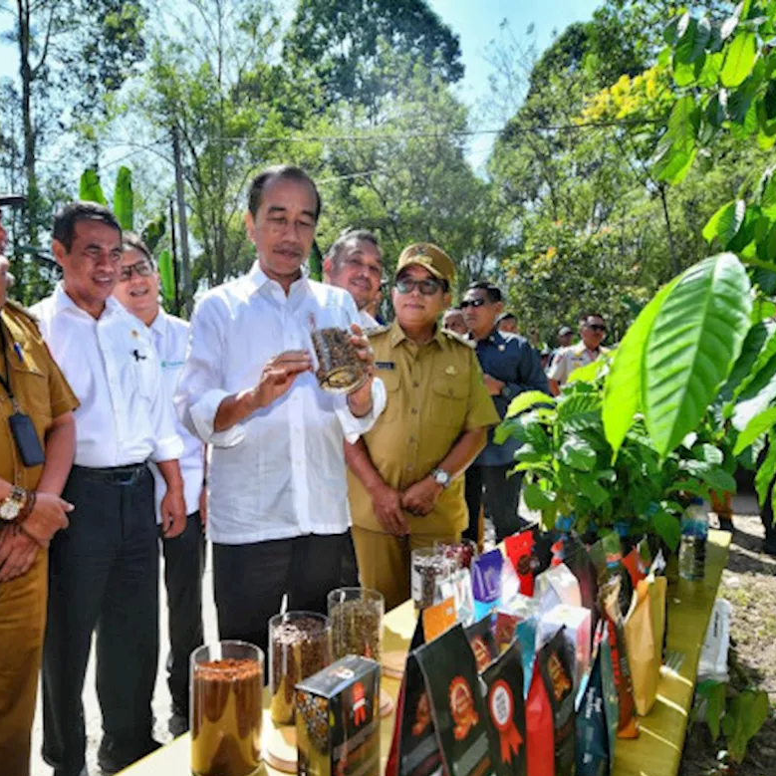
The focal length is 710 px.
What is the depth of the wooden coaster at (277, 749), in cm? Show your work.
Opposite edges: (286, 725), (286, 773)
Physical size ≈ 8.6 cm
Apparent size = 773 − 725 = 48 px
Depth = focal length × physical size ÷ apparent size = 710 × 8.6 ÷ 48 = 127.2 cm
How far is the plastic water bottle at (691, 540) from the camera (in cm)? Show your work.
Opposite edges: (697, 498), (690, 582)
Physical size ≈ 29.2 cm
Apparent size = √((697 − 690)² + (582 − 498)²) = 84 px
Depth = focal length × physical size ÷ apparent size = 710 × 29.2 ÷ 84 = 246.8 cm
